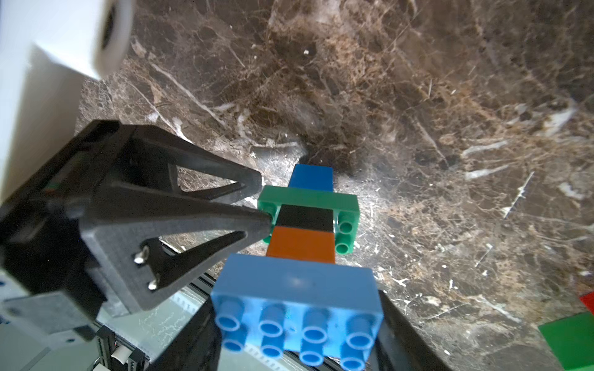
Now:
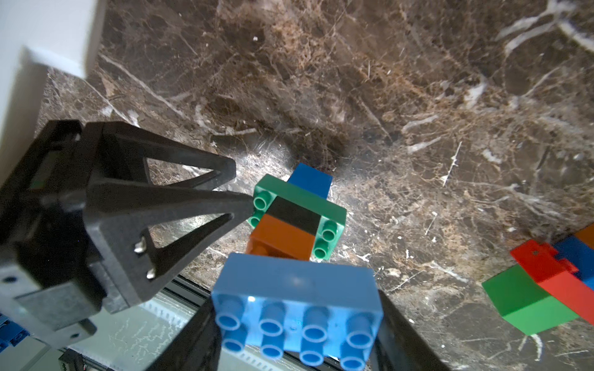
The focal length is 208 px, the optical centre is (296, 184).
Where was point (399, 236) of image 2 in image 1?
[444, 265]
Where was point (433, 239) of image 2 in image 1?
[484, 273]
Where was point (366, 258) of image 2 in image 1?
[403, 282]
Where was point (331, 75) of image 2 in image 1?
[385, 93]
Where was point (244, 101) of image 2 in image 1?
[288, 115]
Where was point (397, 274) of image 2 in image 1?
[437, 303]
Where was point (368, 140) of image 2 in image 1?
[420, 163]
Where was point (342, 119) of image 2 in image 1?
[393, 139]
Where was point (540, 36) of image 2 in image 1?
out of view
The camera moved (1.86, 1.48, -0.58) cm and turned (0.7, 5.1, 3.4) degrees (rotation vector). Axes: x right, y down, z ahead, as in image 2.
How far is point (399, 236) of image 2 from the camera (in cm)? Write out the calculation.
Same point in image 1: (444, 265)
Lens distortion: small
Without the rotation = (444, 265) rotated by (-0.7, -5.1, -3.4) degrees = (423, 255)
Parallax in x = 423 - 399 = 24 px
Pixels from centre = 423 - 296 = 127 px
Depth = (focal length * move right - pixels from centre * move ahead) / parallax = (208 * 1.86 - 127 * (-0.58)) / 24 = (386.88 - (-73.66)) / 24 = 460.54 / 24 = 19.2 cm
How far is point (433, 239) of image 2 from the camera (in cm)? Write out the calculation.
Same point in image 1: (484, 273)
Lens distortion: small, but non-square pixels can throw off triangulation
Estimated depth ≈ 19.4 cm
